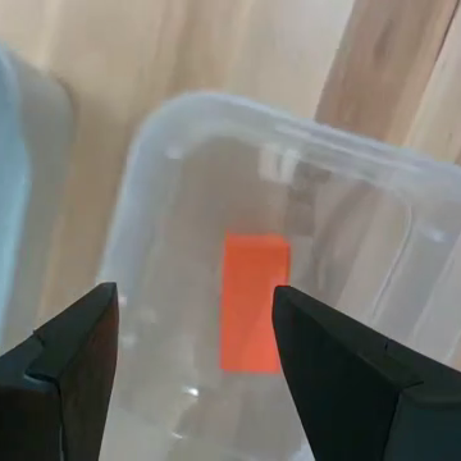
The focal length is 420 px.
Is the red block at (254, 304) further left than the gripper is?

No

would 3.4cm of forward travel leave the gripper short of the red block at (254, 304)

Yes

